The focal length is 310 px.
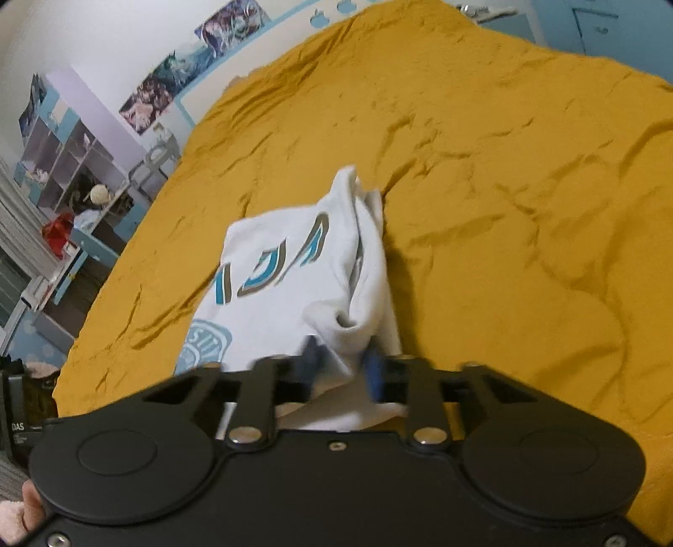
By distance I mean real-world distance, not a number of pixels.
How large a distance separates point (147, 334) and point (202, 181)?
74.5 cm

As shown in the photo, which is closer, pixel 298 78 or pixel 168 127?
pixel 298 78

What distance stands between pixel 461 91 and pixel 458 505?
0.546 metres

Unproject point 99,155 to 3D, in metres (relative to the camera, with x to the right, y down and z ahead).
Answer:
(-1.684, -0.829, 1.604)

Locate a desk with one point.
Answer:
[63,169]

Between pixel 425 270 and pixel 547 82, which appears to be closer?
pixel 425 270

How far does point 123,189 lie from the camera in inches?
62.27

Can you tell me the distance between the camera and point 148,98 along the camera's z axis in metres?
1.555

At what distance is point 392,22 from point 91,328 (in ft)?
5.357

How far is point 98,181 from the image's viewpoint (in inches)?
74.92

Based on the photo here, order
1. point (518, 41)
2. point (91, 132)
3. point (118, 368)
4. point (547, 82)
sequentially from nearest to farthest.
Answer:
point (547, 82), point (118, 368), point (518, 41), point (91, 132)

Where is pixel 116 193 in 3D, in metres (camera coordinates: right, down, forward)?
(-1.427, -0.515, 1.596)

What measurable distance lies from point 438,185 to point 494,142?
0.293ft

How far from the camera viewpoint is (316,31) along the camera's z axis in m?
1.320

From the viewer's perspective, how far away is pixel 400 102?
515 millimetres

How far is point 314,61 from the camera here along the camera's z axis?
1204 mm

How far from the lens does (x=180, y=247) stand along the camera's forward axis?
66.6 cm

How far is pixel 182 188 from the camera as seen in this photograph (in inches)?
44.85
